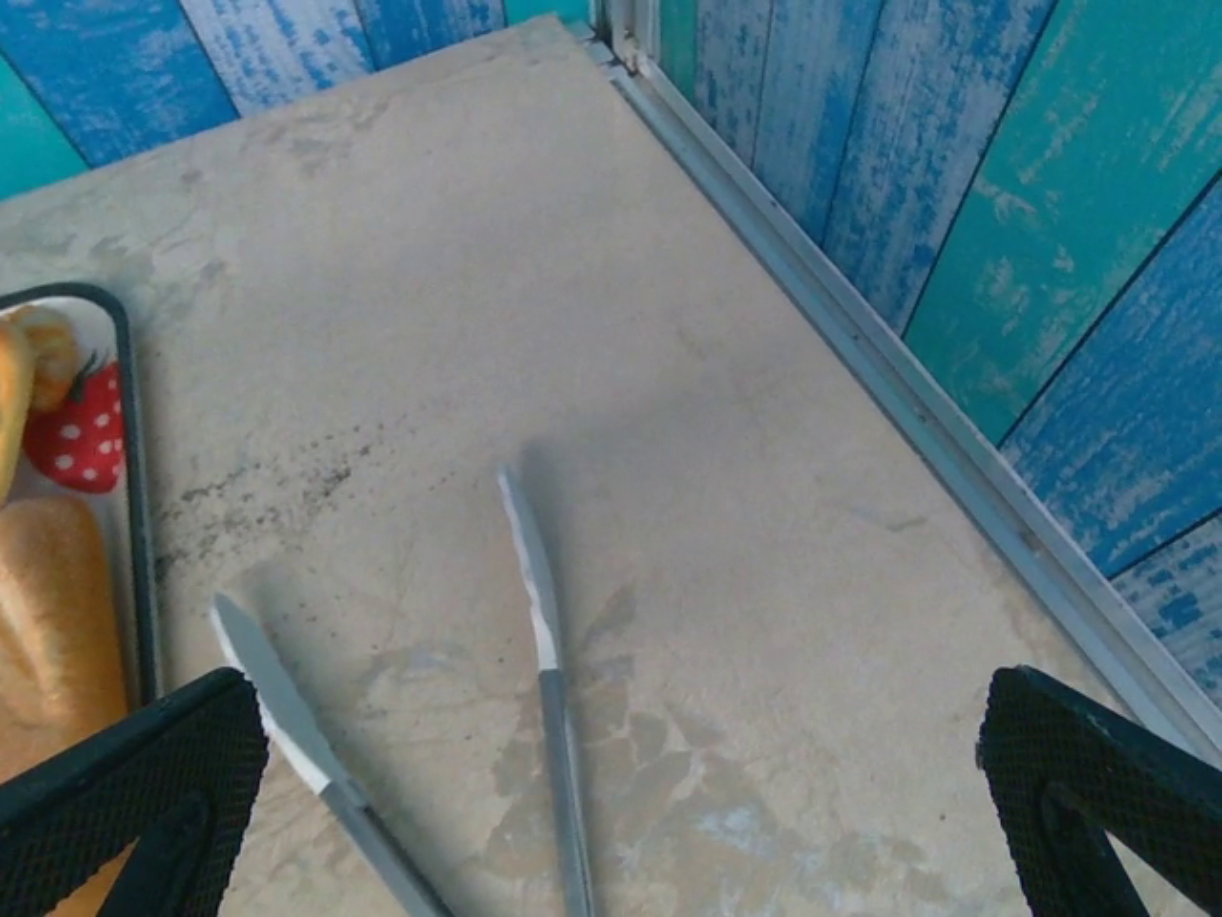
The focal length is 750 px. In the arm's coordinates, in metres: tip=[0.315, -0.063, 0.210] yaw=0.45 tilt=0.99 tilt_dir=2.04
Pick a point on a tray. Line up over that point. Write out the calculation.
Tray: pixel (104, 472)
Where the gripper would land: (645, 814)
Gap right in the image ≈ -0.247 m
Gap up in the image ≈ 0.143 m
Image right, in the arm's axes = (cos(yaw), sin(yaw)) = (cos(0.45), sin(0.45)) = (0.900, 0.435)
Image up, in the arm's axes = (-sin(yaw), cos(yaw)) = (-0.435, 0.900)
Move = gap right * image right + gap up * image up = -0.247 * (0.900, 0.435) + 0.143 * (-0.435, 0.900) = (-0.285, 0.021) m
New position = tip + move = (0.315, -0.063) + (-0.285, 0.021) = (0.030, -0.042) m
Distance to move = sqrt((-0.285)^2 + 0.021^2) = 0.286 m
Lined up to begin with (within 0.02 m)? 0.286 >= 0.02, so no
